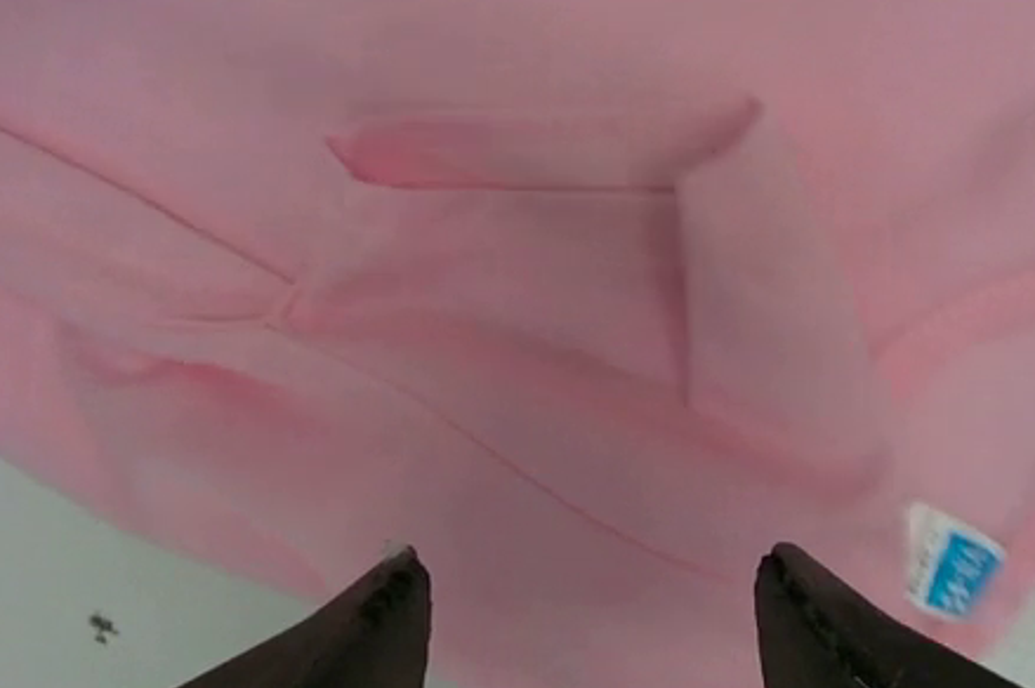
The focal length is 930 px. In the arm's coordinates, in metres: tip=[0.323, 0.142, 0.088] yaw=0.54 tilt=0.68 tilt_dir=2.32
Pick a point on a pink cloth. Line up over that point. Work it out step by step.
Pink cloth: at (585, 227)
Spot straight below the gripper: (655, 443)
Gap right in the image ≈ -0.017 m
Gap up in the image ≈ 0.057 m
Image right, in the arm's axes = (cos(yaw), sin(yaw)) = (cos(0.54), sin(0.54)) = (0.858, 0.514)
Image up, in the arm's axes = (-sin(yaw), cos(yaw)) = (-0.514, 0.858)
Move = gap right * image right + gap up * image up = -0.017 * (0.858, 0.514) + 0.057 * (-0.514, 0.858) = (-0.044, 0.040) m
Goal = tip + move = (0.323, 0.142) + (-0.044, 0.040) = (0.279, 0.182) m
Length of the move = sqrt((-0.044)^2 + 0.040^2) = 0.059 m
Lined up before the move (within 0.02 m)? 0.059 >= 0.02, so no
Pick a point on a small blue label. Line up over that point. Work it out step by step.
Small blue label: at (970, 564)
Spot straight below the gripper: (655, 443)
Gap right in the image ≈ 0.083 m
Gap up in the image ≈ -0.031 m
Image right, in the arm's axes = (cos(yaw), sin(yaw)) = (cos(0.54), sin(0.54)) = (0.858, 0.514)
Image up, in the arm's axes = (-sin(yaw), cos(yaw)) = (-0.514, 0.858)
Move = gap right * image right + gap up * image up = 0.083 * (0.858, 0.514) + (-0.031) * (-0.514, 0.858) = (0.087, 0.016) m
Goal = tip + move = (0.323, 0.142) + (0.087, 0.016) = (0.410, 0.158) m
Length of the move = sqrt(0.087^2 + 0.016^2) = 0.088 m
Lined up before the move (within 0.02 m)? 0.088 >= 0.02, so no
